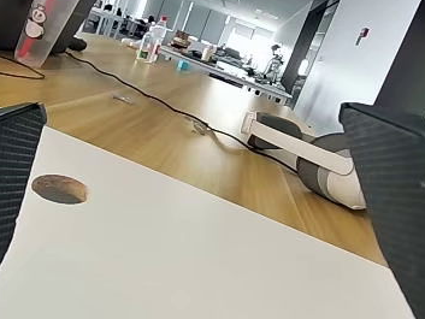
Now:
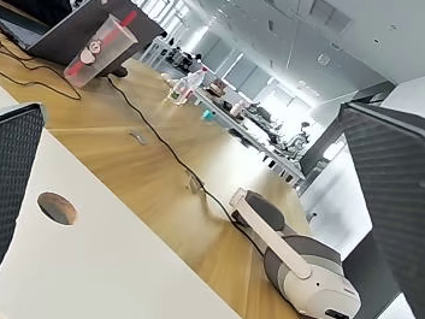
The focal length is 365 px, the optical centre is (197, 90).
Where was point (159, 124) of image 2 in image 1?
[139, 83]
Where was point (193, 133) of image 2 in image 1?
[175, 83]
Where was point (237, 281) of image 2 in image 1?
[283, 199]
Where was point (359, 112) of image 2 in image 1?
on the gripper
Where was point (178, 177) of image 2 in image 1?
[181, 124]
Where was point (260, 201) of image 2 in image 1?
[272, 118]
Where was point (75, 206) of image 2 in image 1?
[82, 181]
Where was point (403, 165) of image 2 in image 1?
on the gripper
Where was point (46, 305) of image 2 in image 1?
[90, 298]
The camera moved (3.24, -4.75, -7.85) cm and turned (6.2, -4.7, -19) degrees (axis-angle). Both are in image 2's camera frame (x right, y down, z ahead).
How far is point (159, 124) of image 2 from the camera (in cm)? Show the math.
Same point in image 1: (139, 83)
Lens distortion: small
Corrected for the turn = (139, 83) rotated by (-6.2, 4.7, 19) degrees = (168, 108)
Shift in y = 108 - 124 = -16 px
Pixels from centre = 108 - 90 = 18 px
Depth = (focal length * move down - pixels from centre * move ahead) / shift = (365 * (-4.75) - 18 * (-7.85)) / (-16) = (-1733.75 - (-141.3)) / (-16) = -1592.45 / (-16) = 99.5 cm
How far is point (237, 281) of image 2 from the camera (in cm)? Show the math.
Same point in image 1: (283, 199)
Lens distortion: small
Corrected for the turn = (283, 199) rotated by (-6.2, 4.7, 19) degrees = (269, 275)
Shift in x = 269 - 237 = 32 px
Pixels from centre = 269 - 197 = 72 px
Depth = (focal length * move right - pixels from centre * move ahead) / shift = (365 * 3.24 - 72 * (-7.85)) / 32 = (1182.6 - (-565.2)) / 32 = 1747.8 / 32 = 54.6 cm
